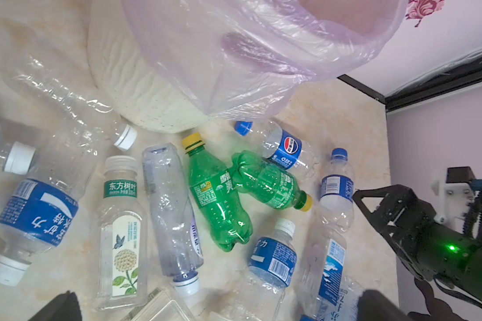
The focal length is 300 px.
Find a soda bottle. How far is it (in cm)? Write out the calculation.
Position in the image: (209, 178)
Endpoints: (189, 136), (237, 241)
Apparent size = sqrt((237 - 189)^2 + (241 - 136)^2) = 115 px
True size ≈ 15.5 cm
Depth = focal length * true size / apparent size = 300 * 15.5 / 115 = 40.4 cm
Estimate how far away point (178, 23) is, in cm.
18.4
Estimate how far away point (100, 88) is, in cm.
40.1
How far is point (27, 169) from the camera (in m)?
0.314
